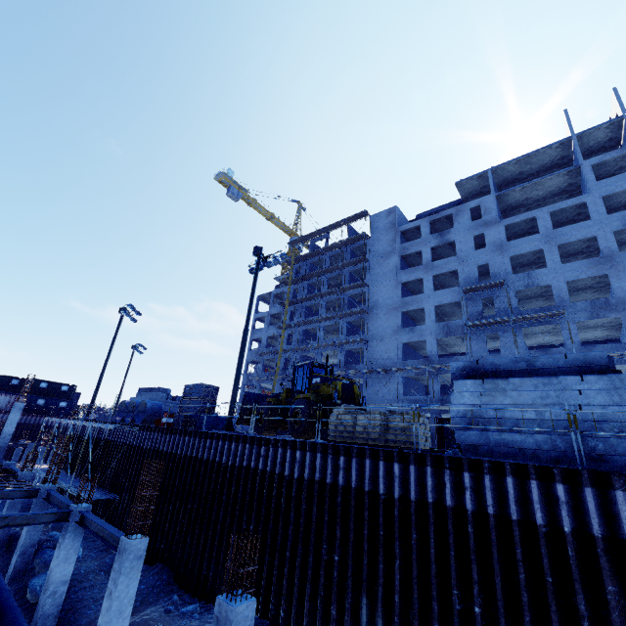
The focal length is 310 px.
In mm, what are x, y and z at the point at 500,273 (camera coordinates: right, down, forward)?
(19636, -4153, 32812)

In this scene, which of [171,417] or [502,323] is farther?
[502,323]

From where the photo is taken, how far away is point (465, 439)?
30.4 feet

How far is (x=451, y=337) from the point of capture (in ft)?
116

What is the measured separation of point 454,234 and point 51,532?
4370cm

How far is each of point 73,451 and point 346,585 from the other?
89.5 ft

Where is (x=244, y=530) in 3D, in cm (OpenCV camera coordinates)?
(-272, 859, 1236)

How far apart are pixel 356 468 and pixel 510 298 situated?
2834 cm

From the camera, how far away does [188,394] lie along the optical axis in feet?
65.6

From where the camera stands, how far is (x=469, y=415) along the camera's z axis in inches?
372

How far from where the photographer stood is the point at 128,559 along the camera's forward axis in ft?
30.3

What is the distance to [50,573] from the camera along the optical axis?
1173 cm

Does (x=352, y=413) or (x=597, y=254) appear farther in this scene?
(x=597, y=254)

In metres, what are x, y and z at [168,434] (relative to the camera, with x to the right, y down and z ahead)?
(-8.33, 7.03, 18.06)

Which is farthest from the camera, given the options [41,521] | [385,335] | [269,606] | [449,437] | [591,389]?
[385,335]

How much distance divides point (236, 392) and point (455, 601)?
12318 millimetres

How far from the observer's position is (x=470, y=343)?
106 ft

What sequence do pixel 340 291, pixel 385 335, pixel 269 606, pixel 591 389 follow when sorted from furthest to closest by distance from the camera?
pixel 340 291 → pixel 385 335 → pixel 269 606 → pixel 591 389

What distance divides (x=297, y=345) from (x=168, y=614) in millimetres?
36776

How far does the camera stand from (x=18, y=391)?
49.4 metres

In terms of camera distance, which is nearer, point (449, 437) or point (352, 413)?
point (352, 413)

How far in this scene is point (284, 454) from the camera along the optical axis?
12555mm

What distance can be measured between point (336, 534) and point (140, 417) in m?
18.5
